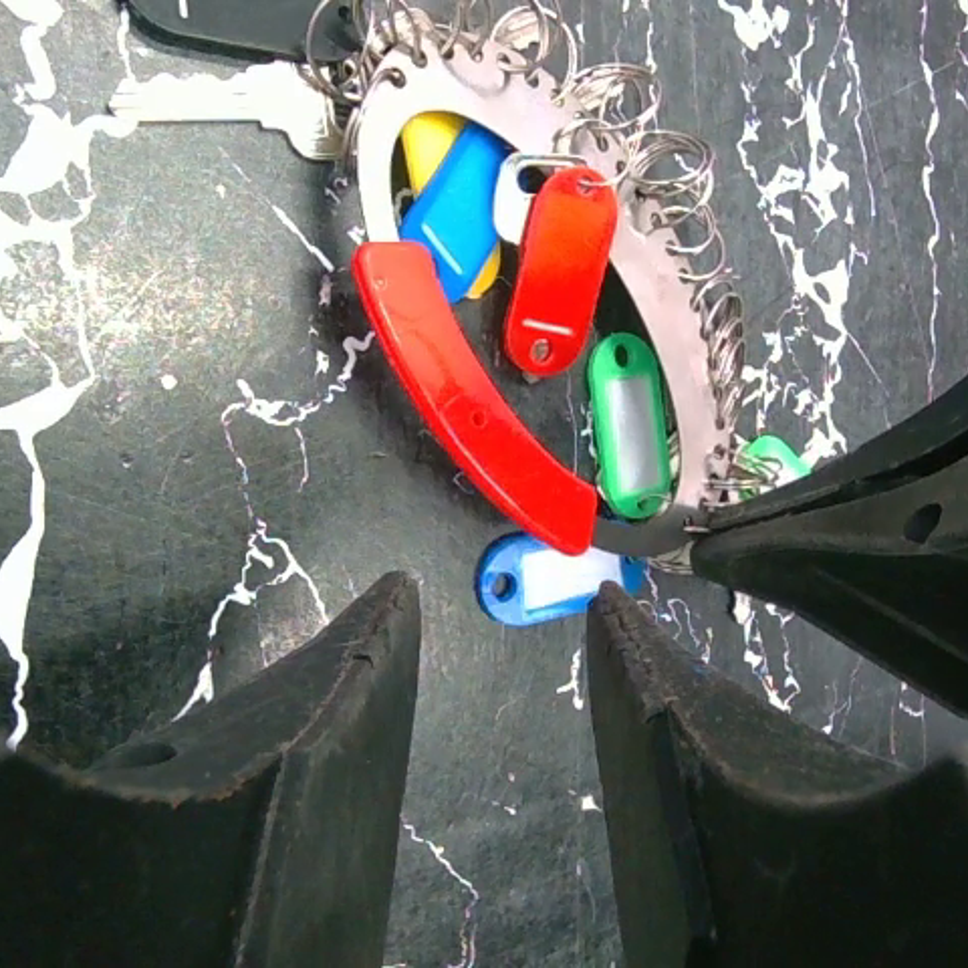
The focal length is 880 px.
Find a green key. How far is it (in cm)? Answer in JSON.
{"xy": [626, 392], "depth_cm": 22.2}
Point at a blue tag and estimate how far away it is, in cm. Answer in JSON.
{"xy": [448, 220], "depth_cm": 18.8}
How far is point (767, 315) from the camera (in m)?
0.262
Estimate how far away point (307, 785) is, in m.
0.069
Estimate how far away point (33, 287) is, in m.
0.155
